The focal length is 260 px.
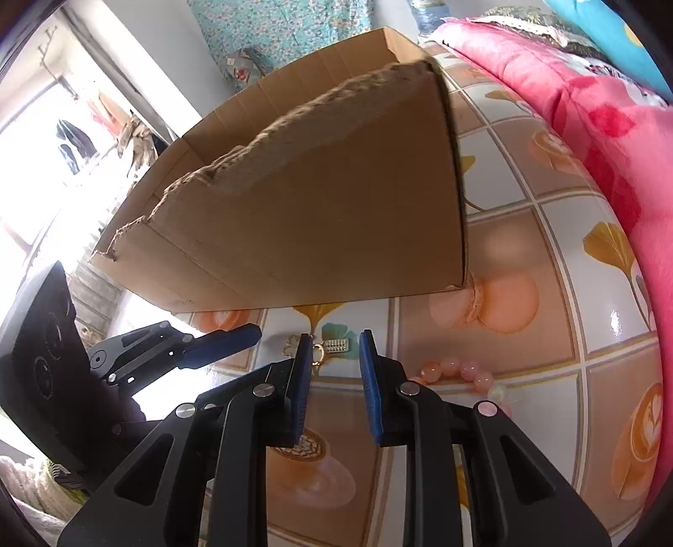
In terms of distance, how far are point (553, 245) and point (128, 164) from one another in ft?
7.49

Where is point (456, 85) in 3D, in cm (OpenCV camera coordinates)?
(15.0, -23.6, 22.4)

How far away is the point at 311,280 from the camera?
0.14 meters

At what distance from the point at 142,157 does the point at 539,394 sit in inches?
86.90

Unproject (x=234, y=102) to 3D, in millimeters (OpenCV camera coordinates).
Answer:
(-119, -210, 240)

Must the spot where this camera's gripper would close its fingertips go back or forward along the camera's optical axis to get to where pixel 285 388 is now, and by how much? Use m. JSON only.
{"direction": "back", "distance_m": 0.048}

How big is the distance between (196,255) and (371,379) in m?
0.11

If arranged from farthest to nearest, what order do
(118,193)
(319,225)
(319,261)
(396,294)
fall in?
1. (118,193)
2. (396,294)
3. (319,261)
4. (319,225)

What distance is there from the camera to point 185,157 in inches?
11.26

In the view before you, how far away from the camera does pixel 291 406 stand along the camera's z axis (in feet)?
0.24

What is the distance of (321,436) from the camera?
4.71 inches

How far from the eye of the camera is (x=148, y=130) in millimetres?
1320

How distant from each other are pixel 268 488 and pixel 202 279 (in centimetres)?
13.8

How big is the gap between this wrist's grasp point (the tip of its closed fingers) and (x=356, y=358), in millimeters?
15

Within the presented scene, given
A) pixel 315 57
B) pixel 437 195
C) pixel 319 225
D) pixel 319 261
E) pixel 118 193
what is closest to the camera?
pixel 437 195

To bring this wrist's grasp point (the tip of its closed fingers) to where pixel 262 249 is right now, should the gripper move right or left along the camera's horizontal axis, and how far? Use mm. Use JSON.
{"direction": "left", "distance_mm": 34}

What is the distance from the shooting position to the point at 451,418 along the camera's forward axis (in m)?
0.07

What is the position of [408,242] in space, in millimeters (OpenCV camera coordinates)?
(30, -15, 100)

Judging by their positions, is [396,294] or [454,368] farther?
[396,294]

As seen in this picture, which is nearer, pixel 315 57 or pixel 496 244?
pixel 496 244

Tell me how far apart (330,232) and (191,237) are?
0.07 meters

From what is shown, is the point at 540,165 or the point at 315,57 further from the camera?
the point at 315,57

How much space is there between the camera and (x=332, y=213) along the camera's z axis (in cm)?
9.1

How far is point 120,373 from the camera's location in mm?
108

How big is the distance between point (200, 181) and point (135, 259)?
0.11 meters

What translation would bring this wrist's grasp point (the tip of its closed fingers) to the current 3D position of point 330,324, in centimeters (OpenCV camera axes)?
(-0.3, -0.9, 2.5)

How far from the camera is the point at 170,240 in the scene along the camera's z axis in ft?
0.38
